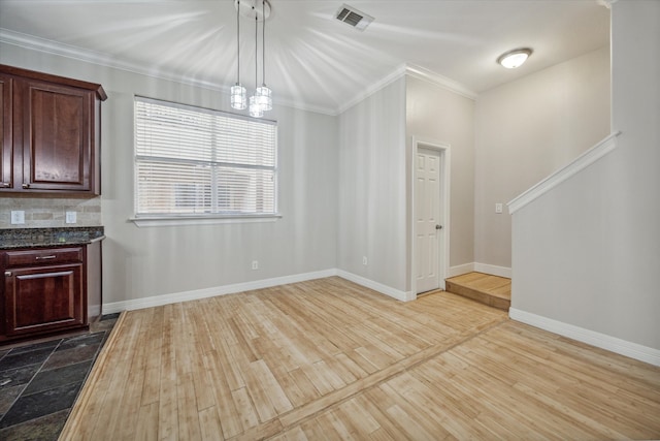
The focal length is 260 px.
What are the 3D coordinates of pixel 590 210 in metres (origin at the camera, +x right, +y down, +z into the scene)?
(2.42, -0.10, 2.43)

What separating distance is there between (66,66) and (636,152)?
5755 mm

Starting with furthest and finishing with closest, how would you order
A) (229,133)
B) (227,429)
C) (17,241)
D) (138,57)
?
(229,133), (138,57), (17,241), (227,429)

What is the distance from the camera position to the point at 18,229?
2729mm

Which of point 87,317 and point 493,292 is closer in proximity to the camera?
point 87,317

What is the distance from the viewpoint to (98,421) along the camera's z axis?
155 cm

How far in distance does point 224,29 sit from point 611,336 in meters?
4.66

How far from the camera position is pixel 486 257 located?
426 centimetres

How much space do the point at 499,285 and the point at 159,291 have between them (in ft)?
15.2

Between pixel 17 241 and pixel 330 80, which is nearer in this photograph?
pixel 17 241

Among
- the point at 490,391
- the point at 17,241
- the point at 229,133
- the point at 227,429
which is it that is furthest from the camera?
the point at 229,133

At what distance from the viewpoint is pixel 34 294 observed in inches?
95.5

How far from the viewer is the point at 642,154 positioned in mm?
2152

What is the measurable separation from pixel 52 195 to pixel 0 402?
2.00 m

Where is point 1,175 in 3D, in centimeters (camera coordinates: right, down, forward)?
(-309, -43, 245)

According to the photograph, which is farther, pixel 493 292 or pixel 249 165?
pixel 249 165

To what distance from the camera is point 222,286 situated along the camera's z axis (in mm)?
3838

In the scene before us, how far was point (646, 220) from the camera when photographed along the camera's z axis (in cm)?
214

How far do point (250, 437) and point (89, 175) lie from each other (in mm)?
3065

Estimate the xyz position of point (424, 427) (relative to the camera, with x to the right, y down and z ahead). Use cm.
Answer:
(55, 119, 151)

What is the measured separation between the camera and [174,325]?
2.83 metres

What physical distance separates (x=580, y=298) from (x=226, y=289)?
417 cm

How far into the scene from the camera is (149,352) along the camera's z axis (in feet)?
7.55
